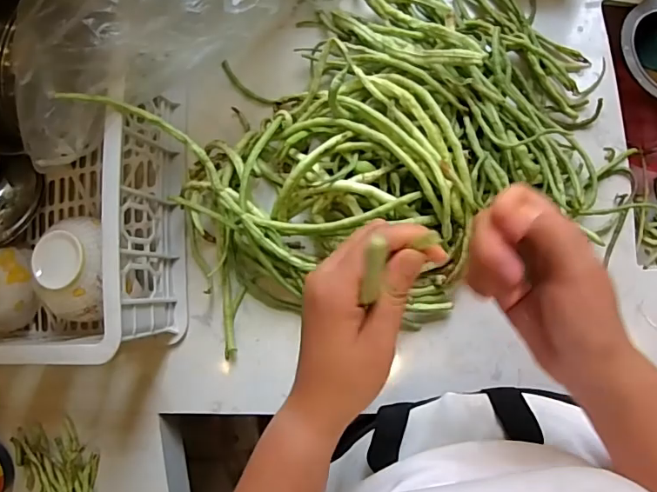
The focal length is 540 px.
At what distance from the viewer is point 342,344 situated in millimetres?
295

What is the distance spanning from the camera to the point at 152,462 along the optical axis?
59.9 centimetres

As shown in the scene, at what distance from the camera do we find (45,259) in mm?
490

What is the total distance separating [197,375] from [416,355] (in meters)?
0.252

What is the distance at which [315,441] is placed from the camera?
0.303 metres

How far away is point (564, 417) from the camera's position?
0.397m

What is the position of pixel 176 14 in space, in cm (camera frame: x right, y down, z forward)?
(-13.1, -20.4, 41.9)

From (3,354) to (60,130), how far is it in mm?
253

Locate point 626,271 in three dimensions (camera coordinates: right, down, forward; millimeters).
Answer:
(315, 17, 504)

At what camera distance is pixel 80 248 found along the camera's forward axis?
49.5 cm

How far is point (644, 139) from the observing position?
0.718 meters

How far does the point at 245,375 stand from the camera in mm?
582

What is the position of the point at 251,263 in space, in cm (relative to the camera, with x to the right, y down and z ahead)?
(-8.4, 1.8, 58.2)

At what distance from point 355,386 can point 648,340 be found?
380mm

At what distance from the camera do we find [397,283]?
0.299 m
